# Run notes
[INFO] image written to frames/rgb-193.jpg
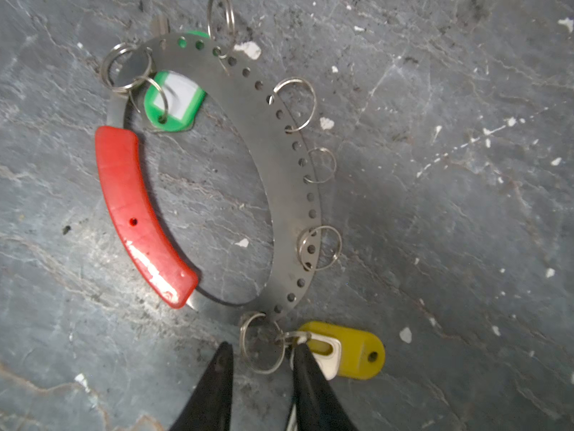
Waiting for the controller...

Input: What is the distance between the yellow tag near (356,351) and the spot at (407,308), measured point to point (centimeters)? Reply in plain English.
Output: Around 3.7 centimeters.
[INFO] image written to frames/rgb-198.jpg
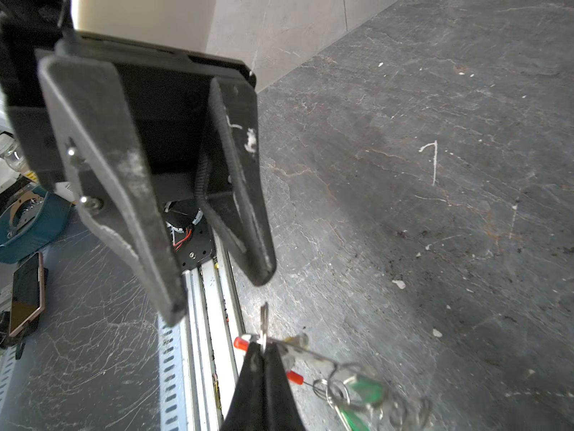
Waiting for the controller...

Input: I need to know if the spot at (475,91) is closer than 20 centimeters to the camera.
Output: no
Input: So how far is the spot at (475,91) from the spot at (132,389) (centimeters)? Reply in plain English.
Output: My estimate is 61.9 centimeters.
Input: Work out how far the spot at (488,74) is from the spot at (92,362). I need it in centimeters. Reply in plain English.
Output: Around 72.0 centimeters.
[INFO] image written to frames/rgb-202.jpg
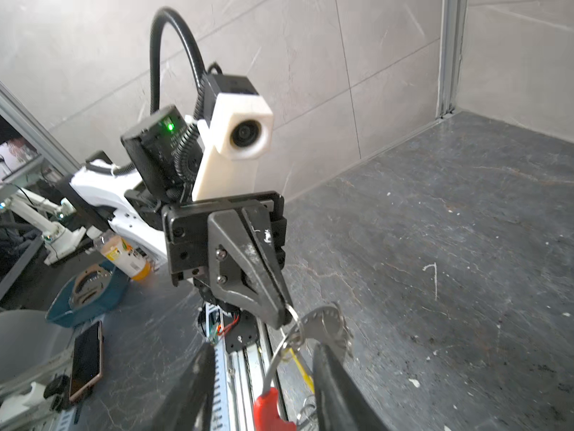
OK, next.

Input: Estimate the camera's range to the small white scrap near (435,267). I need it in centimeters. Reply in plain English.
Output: Estimated at 46.1 centimeters.
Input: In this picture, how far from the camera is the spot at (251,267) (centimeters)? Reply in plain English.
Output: The depth is 14.8 centimeters.
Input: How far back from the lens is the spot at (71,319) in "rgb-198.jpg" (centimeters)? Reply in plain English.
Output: About 41.2 centimeters from the camera.
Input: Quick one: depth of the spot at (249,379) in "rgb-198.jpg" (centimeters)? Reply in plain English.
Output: Depth: 7.2 centimeters.
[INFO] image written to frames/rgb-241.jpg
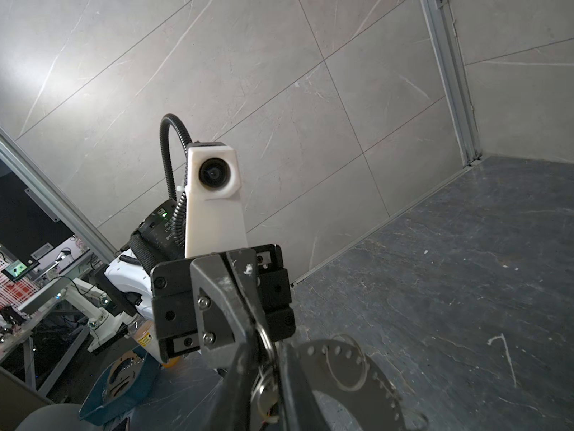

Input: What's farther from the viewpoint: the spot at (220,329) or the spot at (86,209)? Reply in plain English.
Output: The spot at (86,209) is further.
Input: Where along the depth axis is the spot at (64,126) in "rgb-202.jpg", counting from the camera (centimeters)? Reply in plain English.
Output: Around 51.9 centimeters.
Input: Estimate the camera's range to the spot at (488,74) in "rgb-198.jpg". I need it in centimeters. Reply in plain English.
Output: I'd estimate 37.6 centimeters.
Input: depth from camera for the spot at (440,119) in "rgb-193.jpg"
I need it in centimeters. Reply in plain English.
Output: Somewhere near 14.4 centimeters.
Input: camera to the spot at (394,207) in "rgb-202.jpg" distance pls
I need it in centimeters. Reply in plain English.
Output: The camera is 58.4 centimeters from the spot at (394,207) in "rgb-202.jpg".
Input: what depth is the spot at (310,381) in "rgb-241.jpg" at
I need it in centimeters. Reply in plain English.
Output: The depth is 13.9 centimeters.
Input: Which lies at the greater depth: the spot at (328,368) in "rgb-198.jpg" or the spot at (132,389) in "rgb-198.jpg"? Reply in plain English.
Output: I think the spot at (132,389) in "rgb-198.jpg".
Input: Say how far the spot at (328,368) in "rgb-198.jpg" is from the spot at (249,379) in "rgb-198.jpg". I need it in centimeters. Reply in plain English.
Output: Estimated: 22.4 centimeters.
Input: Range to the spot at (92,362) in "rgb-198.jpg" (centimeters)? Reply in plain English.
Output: Depth: 35.5 centimeters.
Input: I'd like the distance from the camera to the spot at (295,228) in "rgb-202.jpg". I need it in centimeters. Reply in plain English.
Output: Its depth is about 64.8 centimeters.
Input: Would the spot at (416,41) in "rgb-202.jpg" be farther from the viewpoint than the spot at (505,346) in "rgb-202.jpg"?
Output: yes
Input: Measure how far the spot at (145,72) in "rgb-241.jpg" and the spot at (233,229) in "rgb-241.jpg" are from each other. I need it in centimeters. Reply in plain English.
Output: Around 56.6 centimeters, point to point.
